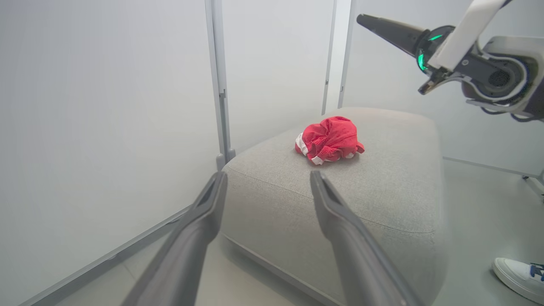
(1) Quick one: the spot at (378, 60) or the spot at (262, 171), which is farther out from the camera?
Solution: The spot at (378, 60) is further.
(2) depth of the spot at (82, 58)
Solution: The depth is 44.2 centimeters.
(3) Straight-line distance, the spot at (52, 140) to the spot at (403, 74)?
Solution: Roughly 148.3 centimeters in a straight line.
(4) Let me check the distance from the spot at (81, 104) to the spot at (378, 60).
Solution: About 138.1 centimeters apart.
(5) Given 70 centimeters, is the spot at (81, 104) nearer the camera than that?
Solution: yes
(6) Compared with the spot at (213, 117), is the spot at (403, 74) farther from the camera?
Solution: yes
